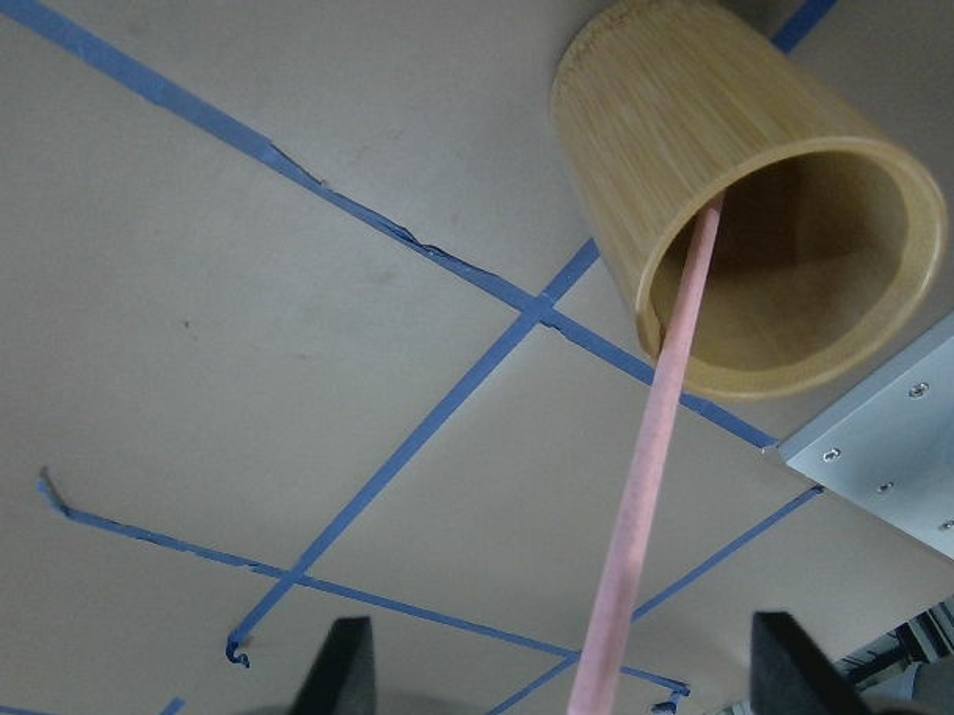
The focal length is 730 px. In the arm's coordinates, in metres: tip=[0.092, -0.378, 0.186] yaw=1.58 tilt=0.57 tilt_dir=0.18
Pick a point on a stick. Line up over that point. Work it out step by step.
Stick: pixel (590, 704)
Where the gripper would land: (559, 638)
Error right in the image ≈ 0.004 m
Error up in the image ≈ 0.000 m
Image right, in the arm's axes = (cos(yaw), sin(yaw)) = (cos(1.58), sin(1.58)) = (-0.009, 1.000)
Image up, in the arm's axes = (-sin(yaw), cos(yaw)) = (-1.000, -0.009)
Move = error right × image right + error up × image up = 0.004 × (-0.009, 1.000) + 0.000 × (-1.000, -0.009) = (0.000, 0.004) m
New position = tip + move = (0.092, -0.378) + (0.000, 0.004) = (0.092, -0.374) m
Length of the move = √(0.000² + 0.004²) = 0.004 m
Lined up before moving (within 0.02 m)? 0.004 < 0.02, so yes
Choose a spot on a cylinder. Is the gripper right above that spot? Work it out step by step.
Cylinder: pixel (678, 108)
Where the gripper would land: (559, 638)
Error right in the image ≈ 0.048 m
Error up in the image ≈ 0.080 m
Image right, in the arm's axes = (cos(yaw), sin(yaw)) = (cos(1.58), sin(1.58)) = (-0.009, 1.000)
Image up, in the arm's axes = (-sin(yaw), cos(yaw)) = (-1.000, -0.009)
Move = error right × image right + error up × image up = 0.048 × (-0.009, 1.000) + 0.080 × (-1.000, -0.009) = (-0.080, 0.047) m
New position = tip + move = (0.092, -0.378) + (-0.080, 0.047) = (0.012, -0.331) m
Length of the move = √((-0.080)² + 0.047²) = 0.093 m
Lined up (within 0.02 m)? 0.093 ≥ 0.02, so no
